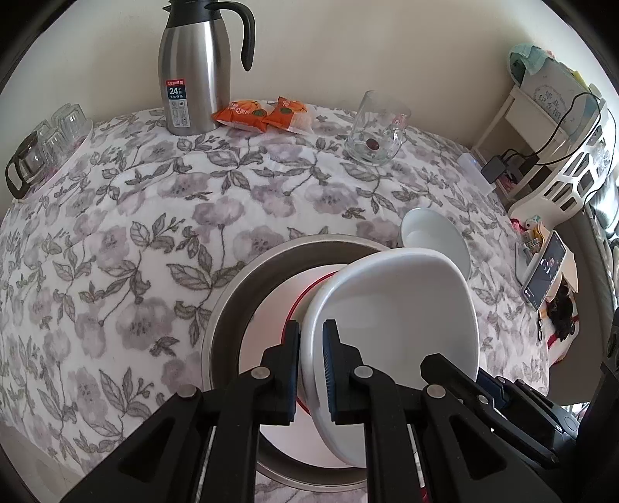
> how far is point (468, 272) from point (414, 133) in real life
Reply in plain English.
The real-world distance between point (414, 133) and point (468, 272) is approximately 0.40 m.
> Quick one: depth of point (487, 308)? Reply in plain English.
Point (487, 308) sits 0.29 m from the camera.
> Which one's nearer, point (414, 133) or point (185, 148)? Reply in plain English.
Out of point (414, 133) and point (185, 148), closest to the camera is point (185, 148).
